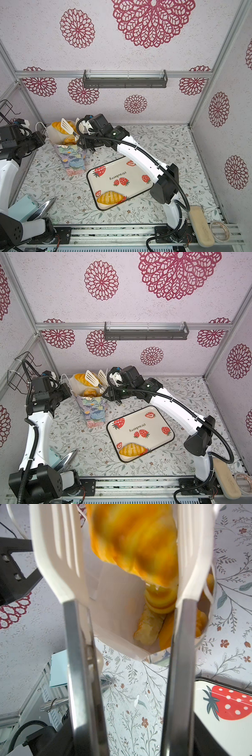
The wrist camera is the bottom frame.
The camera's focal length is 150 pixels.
lateral correction for the bread at (147,625) - 2.8 cm right
end effector approach offset of the bread at (147,625) - 18.8 cm
